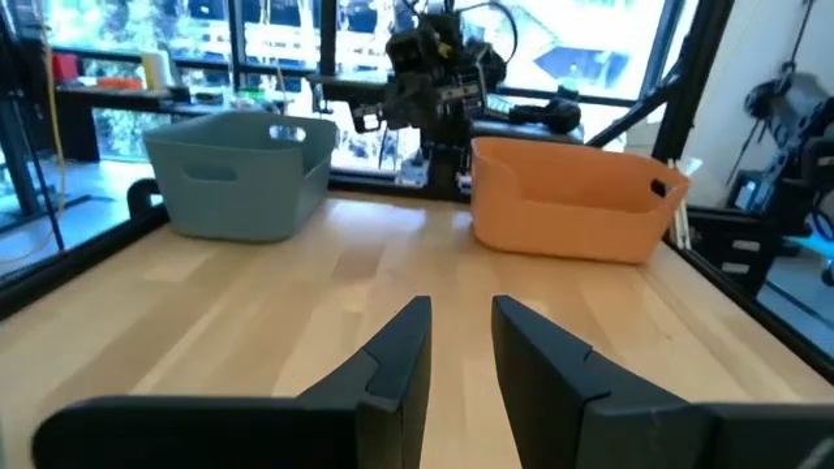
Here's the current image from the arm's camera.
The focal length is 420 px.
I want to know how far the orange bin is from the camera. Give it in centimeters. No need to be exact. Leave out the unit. 54
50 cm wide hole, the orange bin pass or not yes
